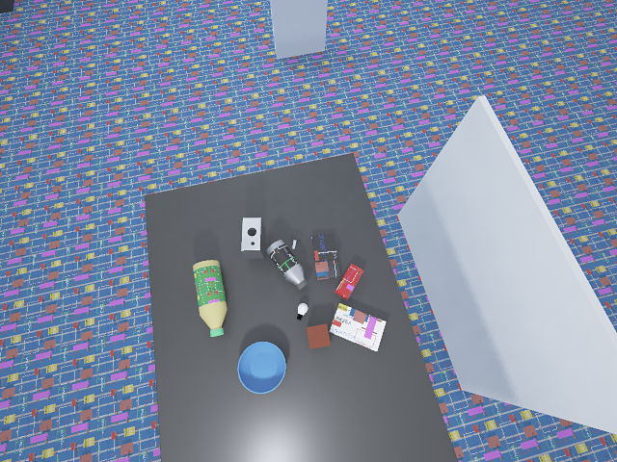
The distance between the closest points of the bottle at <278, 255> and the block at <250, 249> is 0.9 cm.
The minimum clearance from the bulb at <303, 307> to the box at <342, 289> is 7.9 cm.
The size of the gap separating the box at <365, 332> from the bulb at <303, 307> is 6.8 cm.
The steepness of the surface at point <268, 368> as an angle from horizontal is 0 degrees.
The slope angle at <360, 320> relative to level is 0 degrees.
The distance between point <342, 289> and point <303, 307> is 11.0 cm.
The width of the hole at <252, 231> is 2.3 cm.
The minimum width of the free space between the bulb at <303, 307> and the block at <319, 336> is 2.2 cm.
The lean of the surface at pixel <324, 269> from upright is 90 degrees.
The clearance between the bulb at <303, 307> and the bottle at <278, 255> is 3.2 cm.
